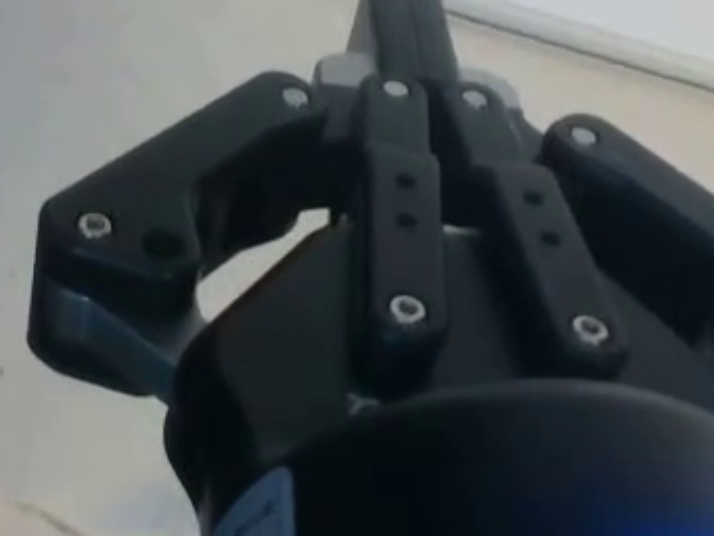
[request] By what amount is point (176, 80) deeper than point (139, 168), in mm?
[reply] 319
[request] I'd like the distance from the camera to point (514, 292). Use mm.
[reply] 154
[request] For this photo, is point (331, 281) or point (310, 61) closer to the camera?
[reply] point (331, 281)
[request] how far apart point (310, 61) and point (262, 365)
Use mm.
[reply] 351
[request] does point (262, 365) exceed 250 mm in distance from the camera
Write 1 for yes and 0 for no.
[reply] 0
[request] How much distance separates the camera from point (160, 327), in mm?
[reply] 157
